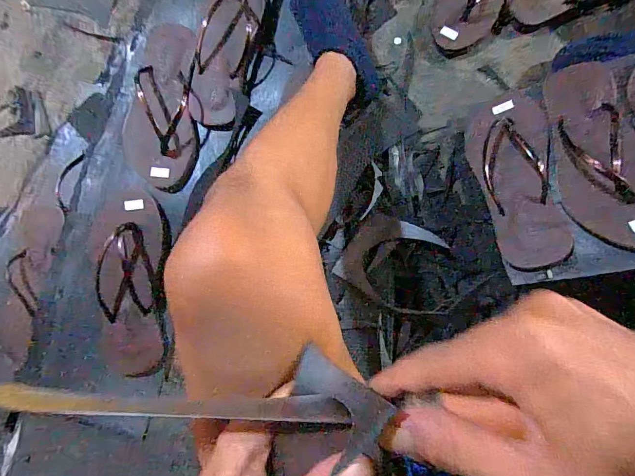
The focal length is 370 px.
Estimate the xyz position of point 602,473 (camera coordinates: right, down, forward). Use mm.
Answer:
(90, 74, 108)

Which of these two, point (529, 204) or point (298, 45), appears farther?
point (298, 45)

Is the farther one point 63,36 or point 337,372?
point 63,36

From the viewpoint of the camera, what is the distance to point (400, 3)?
53.9 centimetres

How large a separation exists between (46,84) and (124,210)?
0.272m

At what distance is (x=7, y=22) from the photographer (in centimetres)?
65.8

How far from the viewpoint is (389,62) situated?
0.535m

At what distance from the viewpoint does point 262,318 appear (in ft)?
0.668

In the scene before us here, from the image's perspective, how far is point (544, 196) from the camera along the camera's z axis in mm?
388

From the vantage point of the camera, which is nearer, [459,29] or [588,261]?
[588,261]

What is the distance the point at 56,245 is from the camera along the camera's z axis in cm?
55.9

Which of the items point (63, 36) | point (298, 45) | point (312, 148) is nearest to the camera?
point (312, 148)

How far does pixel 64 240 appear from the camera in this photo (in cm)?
55.4

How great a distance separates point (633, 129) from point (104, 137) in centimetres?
66.2

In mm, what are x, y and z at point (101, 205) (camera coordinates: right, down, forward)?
(-297, -46, 546)

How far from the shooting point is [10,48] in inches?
25.57

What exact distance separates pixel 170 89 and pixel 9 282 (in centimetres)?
36.0

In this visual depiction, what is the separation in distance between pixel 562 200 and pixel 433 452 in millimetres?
347

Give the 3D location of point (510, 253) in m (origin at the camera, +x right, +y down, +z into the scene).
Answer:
(0.218, 0.017, 0.396)

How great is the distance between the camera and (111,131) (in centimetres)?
55.9

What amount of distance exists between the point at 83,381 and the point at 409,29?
0.675 meters

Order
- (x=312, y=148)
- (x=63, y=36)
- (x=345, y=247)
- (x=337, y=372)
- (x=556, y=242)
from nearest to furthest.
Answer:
1. (x=337, y=372)
2. (x=312, y=148)
3. (x=556, y=242)
4. (x=345, y=247)
5. (x=63, y=36)

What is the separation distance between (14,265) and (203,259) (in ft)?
1.720
